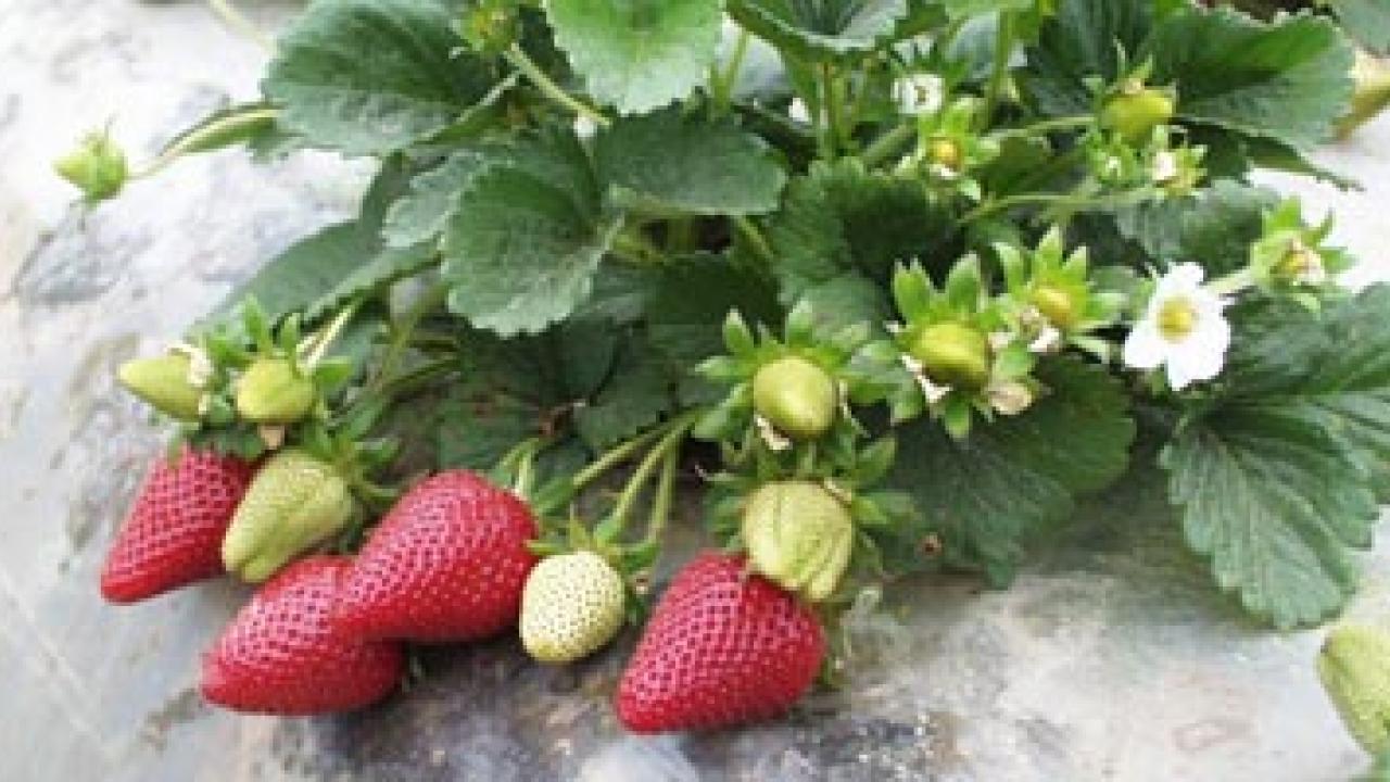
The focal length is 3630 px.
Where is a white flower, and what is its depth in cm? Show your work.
Position in the image: (1180, 328)
Opposite edges: (1170, 385), (1195, 263)
Size in the image = sqrt((1195 - 1170)^2 + (385 - 263)^2) = 125 px
Physical size: about 2.5 cm
Depth = focal length * physical size / size in the image = 3630 * 2.5 / 125 = 72.6 cm
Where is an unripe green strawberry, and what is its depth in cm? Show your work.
Position in the image: (286, 515)
Opposite edges: (228, 569), (332, 468)
Size in the image = sqrt((332 - 228)^2 + (569 - 468)^2) = 145 px
Physical size: about 3.2 cm
Depth = focal length * physical size / size in the image = 3630 * 3.2 / 145 = 80.1 cm
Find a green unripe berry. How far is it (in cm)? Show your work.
Position in the image: (798, 538)
Opposite edges: (763, 484), (834, 590)
Size in the image = sqrt((834 - 763)^2 + (590 - 484)^2) = 128 px
Physical size: about 2.5 cm
Depth = focal length * physical size / size in the image = 3630 * 2.5 / 128 = 70.9 cm
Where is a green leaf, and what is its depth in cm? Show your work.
Position in the image: (1016, 466)
Opposite edges: (930, 519), (1125, 400)
Size in the image = sqrt((1125 - 930)^2 + (519 - 400)^2) = 228 px
Physical size: about 4.8 cm
Depth = focal length * physical size / size in the image = 3630 * 4.8 / 228 = 76.4 cm
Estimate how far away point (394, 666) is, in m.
0.787
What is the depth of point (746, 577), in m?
0.730
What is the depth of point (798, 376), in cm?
72.4
